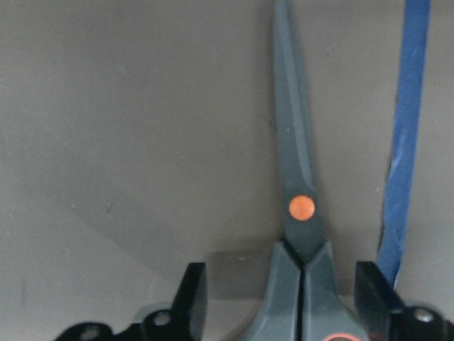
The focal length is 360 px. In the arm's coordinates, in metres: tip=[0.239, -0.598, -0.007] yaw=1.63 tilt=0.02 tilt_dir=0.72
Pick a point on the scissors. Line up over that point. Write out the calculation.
Scissors: pixel (302, 316)
Where the gripper would land: (279, 306)
Error right in the picture ≈ 0.008 m
Error up in the picture ≈ 0.003 m
Picture right, in the arm's axes = (cos(yaw), sin(yaw)) = (cos(1.63), sin(1.63)) = (-0.059, 0.998)
Picture up, in the arm's axes = (-sin(yaw), cos(yaw)) = (-0.998, -0.059)
Move = error right × picture right + error up × picture up = 0.008 × (-0.059, 0.998) + 0.003 × (-0.998, -0.059) = (-0.003, 0.008) m
New position = tip + move = (0.239, -0.598) + (-0.003, 0.008) = (0.236, -0.590) m
Distance to move = √((-0.003)² + 0.008²) = 0.009 m
Lined up already (within 0.02 m)? 0.009 < 0.02, so yes
